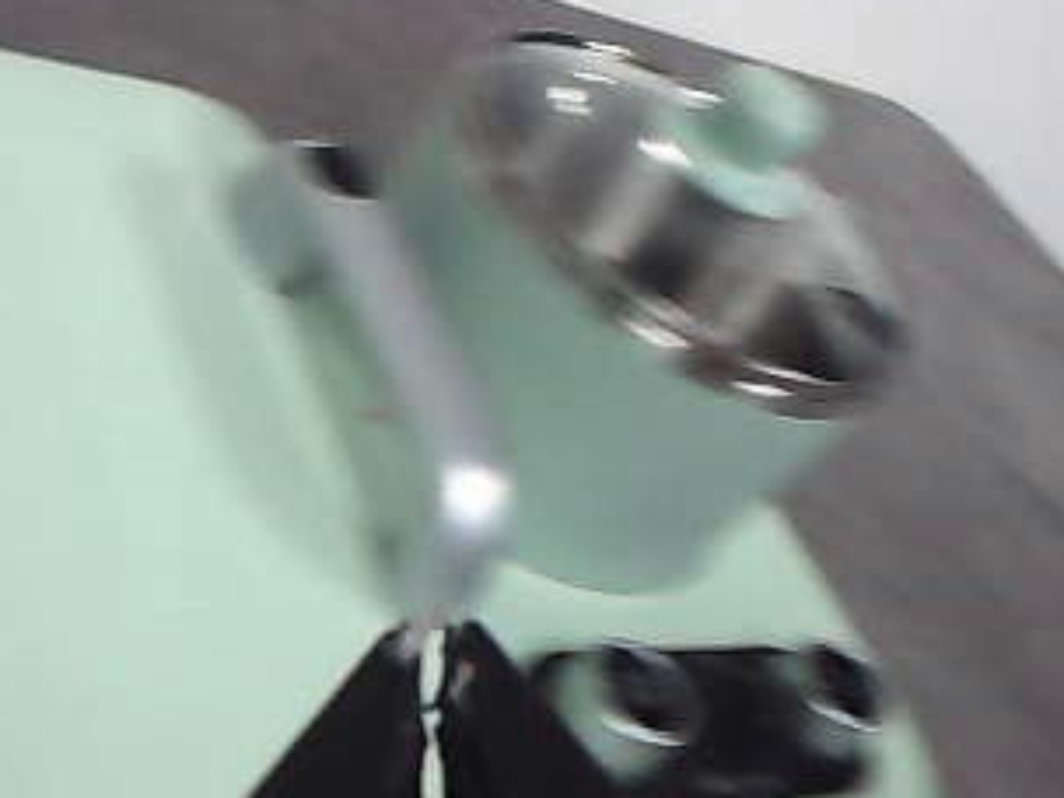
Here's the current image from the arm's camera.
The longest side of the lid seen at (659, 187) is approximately 0.147 m.
